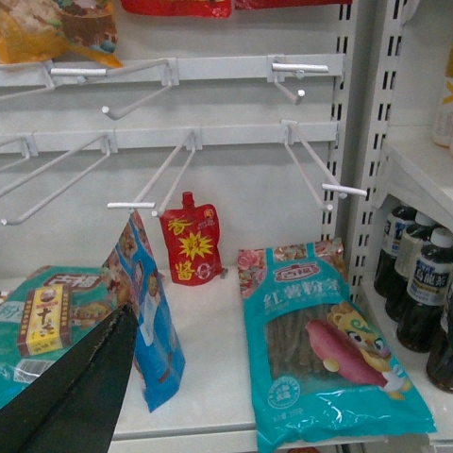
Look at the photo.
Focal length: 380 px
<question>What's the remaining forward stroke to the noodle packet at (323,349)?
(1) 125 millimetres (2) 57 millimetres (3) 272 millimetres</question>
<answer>3</answer>
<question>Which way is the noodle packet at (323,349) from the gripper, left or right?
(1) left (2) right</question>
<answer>2</answer>
